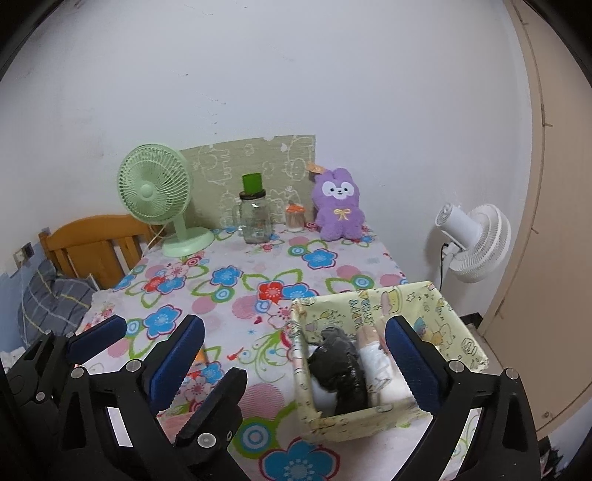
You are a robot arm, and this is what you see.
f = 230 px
Is the white floor fan located at x=477, y=242 farther from the camera than the pale yellow cartoon-print box located at x=374, y=411? (yes/no) Yes
Is the point at x=340, y=227 further away from the camera than the point at x=400, y=309? (yes/no) Yes
Where along the depth axis is the point at x=351, y=111, counting from the camera? About 57.4 centimetres
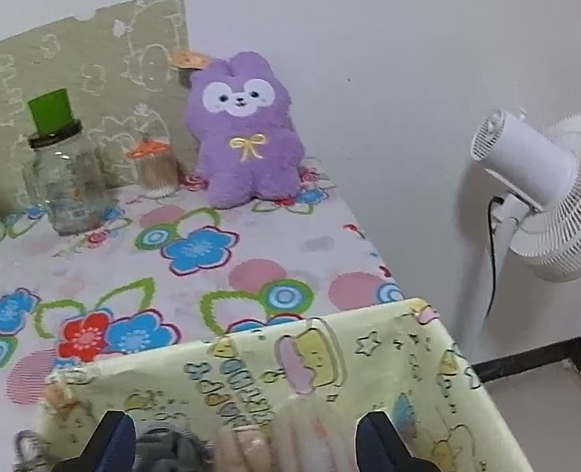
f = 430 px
Is the yellow cartoon-print fabric bin located at x=387, y=362 farther from the camera than the small toothpick jar located at x=155, y=168? (yes/no) No
Is the purple plush bunny located at x=244, y=132 further away from the camera than the point at x=427, y=255? (yes/no) No
Where along the depth axis is the floral tablecloth located at x=108, y=278, counting from the camera? About 41.6 centimetres
